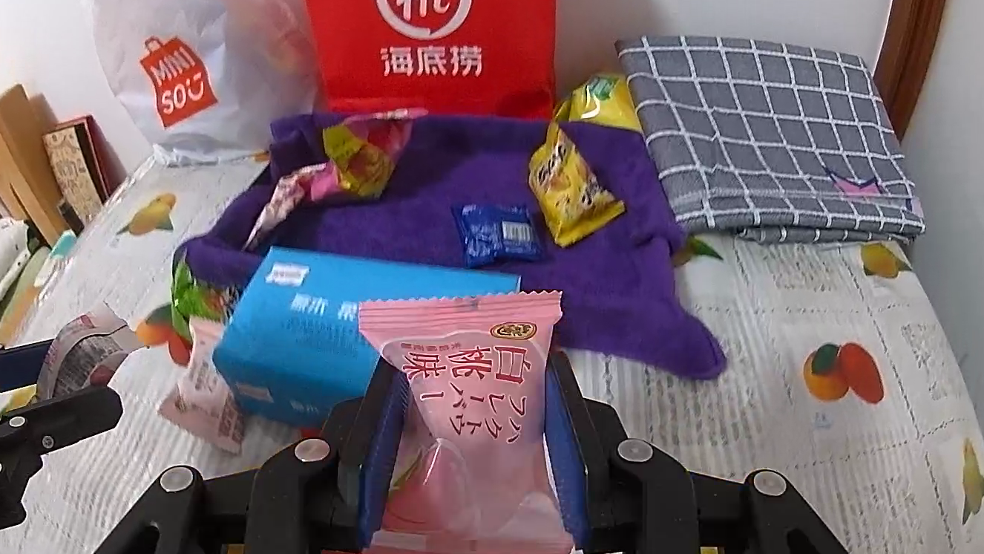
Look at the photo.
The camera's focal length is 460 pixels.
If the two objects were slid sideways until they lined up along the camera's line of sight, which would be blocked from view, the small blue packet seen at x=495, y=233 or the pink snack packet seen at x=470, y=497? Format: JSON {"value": "the small blue packet"}
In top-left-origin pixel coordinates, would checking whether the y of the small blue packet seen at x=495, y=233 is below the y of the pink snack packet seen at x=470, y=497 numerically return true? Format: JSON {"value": "yes"}
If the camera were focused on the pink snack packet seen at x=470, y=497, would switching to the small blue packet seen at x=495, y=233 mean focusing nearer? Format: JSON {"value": "no"}
